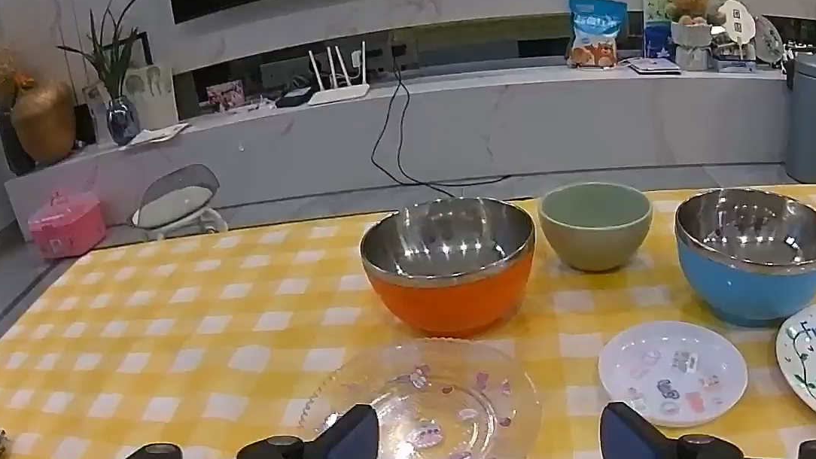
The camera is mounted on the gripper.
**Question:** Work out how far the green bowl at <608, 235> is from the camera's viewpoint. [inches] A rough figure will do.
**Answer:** Roughly 17 inches from the viewpoint.

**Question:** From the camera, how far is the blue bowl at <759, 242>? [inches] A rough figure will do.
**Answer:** Roughly 16 inches from the viewpoint.

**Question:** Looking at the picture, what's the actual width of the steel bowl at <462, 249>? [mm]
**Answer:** It measures about 111 millimetres.

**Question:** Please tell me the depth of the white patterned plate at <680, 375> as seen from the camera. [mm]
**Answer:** The camera is 344 millimetres from the white patterned plate at <680, 375>.

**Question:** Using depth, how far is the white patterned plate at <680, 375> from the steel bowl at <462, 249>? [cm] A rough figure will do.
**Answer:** Roughly 19 centimetres in a straight line.

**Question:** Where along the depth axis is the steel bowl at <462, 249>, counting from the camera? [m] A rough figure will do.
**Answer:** Roughly 0.43 metres from the viewpoint.

